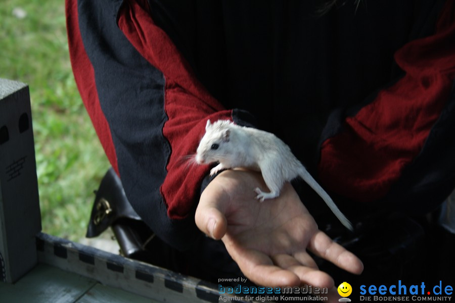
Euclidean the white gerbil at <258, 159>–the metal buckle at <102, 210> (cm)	21.5
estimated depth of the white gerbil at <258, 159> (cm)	71.6
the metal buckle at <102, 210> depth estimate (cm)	84.8
